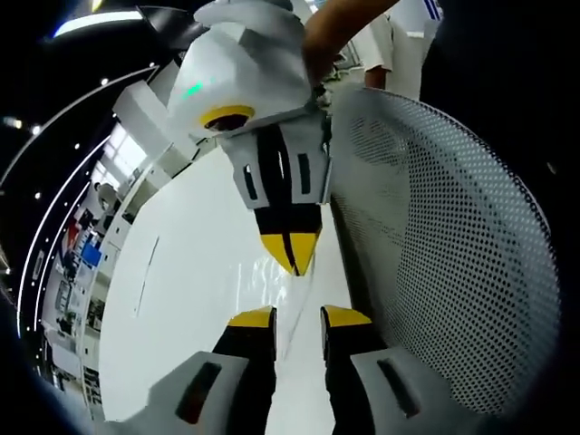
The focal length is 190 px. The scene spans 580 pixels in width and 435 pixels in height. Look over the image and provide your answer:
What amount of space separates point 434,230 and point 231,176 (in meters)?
0.513

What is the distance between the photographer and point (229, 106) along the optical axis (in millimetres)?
66

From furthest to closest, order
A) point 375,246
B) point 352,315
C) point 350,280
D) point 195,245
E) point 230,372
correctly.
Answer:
point 195,245 > point 350,280 > point 375,246 > point 352,315 > point 230,372

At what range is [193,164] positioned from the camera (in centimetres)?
84.1

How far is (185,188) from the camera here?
2.226 ft

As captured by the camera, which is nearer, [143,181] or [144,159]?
[143,181]

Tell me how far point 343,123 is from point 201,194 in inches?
19.37

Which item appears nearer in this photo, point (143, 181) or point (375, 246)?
point (375, 246)

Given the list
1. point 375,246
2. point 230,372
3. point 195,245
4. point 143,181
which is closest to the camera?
point 230,372

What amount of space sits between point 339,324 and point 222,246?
0.319 meters

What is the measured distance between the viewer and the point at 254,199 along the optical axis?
0.146 metres

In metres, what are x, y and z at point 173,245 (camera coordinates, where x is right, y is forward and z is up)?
(-0.343, 0.460, -0.075)

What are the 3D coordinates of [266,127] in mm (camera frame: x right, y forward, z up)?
(-21, 128, 66)

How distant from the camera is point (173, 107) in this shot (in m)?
0.063

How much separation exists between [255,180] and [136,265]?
738 millimetres

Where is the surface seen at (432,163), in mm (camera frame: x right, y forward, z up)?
(101, 112, 41)

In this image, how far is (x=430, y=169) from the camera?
11.6 centimetres

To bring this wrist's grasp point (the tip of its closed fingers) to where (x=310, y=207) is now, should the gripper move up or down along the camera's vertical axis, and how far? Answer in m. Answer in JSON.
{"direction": "up", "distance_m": 0.058}

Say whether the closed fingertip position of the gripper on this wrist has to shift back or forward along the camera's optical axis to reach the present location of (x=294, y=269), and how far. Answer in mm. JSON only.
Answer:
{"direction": "forward", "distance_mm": 39}

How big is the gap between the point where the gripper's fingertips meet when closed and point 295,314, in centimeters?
11.5

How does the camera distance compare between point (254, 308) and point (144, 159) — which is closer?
point (254, 308)

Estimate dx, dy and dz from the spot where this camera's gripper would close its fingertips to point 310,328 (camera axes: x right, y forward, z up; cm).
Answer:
(2.0, 7.4, -7.8)

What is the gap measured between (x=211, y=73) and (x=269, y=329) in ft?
0.368

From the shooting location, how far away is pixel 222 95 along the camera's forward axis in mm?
60

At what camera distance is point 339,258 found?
238 millimetres

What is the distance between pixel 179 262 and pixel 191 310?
0.495 feet

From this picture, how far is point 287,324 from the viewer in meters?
0.213
